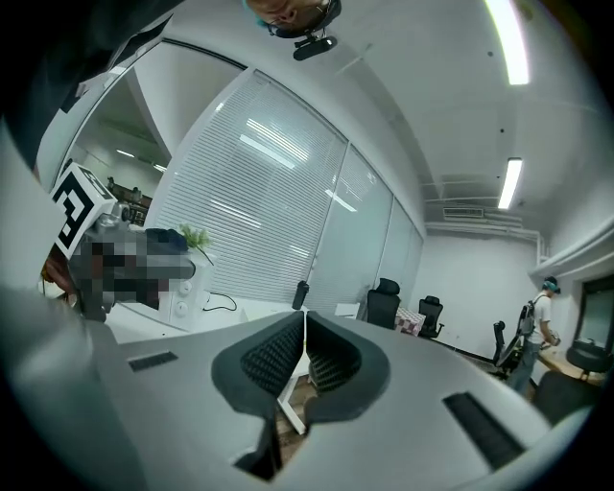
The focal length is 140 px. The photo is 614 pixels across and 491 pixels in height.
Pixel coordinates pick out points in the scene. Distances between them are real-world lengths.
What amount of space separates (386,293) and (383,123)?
238.9cm

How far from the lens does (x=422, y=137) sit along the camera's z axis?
1547 millimetres

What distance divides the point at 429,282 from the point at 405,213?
6.144 ft

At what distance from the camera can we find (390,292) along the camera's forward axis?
157.7cm

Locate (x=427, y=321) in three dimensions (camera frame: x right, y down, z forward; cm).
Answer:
(233.3, 151.7, 210.0)

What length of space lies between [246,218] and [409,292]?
3426 millimetres

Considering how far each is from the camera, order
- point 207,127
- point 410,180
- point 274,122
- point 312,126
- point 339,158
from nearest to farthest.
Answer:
1. point 207,127
2. point 274,122
3. point 312,126
4. point 339,158
5. point 410,180

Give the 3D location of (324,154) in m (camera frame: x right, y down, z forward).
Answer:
(0.158, -0.769, 1.137)

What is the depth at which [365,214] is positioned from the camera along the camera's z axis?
58.45 inches

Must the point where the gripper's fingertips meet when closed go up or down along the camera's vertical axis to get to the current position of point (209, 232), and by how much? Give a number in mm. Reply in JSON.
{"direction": "up", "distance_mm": 115}

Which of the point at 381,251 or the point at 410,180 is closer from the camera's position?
the point at 381,251

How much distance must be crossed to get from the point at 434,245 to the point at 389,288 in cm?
245.4

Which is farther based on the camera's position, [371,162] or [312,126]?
[371,162]

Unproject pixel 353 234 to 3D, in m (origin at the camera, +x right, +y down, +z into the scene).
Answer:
(0.468, -0.088, 1.397)

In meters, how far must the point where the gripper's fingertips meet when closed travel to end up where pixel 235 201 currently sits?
0.873

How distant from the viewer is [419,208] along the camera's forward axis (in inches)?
99.11

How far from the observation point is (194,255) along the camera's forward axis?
45.0cm

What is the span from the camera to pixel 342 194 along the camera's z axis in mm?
1267

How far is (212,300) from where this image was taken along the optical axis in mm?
676

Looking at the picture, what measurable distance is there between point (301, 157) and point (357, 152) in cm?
73.7

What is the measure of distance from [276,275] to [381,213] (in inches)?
57.74

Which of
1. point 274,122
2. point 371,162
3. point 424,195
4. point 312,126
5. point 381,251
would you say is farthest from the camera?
point 424,195

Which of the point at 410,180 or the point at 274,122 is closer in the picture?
the point at 274,122

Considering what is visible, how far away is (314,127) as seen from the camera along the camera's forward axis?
41.44 inches

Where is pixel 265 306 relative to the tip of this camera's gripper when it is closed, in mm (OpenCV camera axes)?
(-262, 360, 775)

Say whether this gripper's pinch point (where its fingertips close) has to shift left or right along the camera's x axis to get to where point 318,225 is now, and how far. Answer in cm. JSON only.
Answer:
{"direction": "right", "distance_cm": 10.0}

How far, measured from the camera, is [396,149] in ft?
6.019
